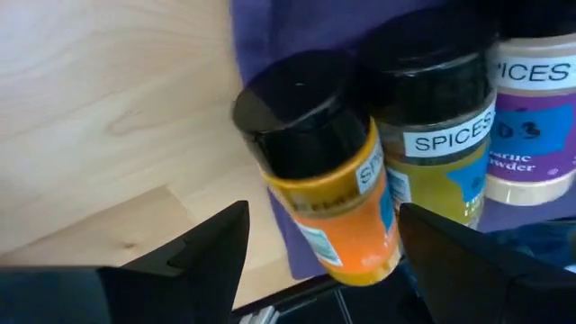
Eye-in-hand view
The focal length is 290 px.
To pick up the black lid @ x=302, y=129, how wide is it across? Roughly is fine.
About 0.03 meters.

Tell me how far into the scene the black lid @ x=302, y=129 sits, measured from the camera. Roughly is fine.
About 0.08 meters.

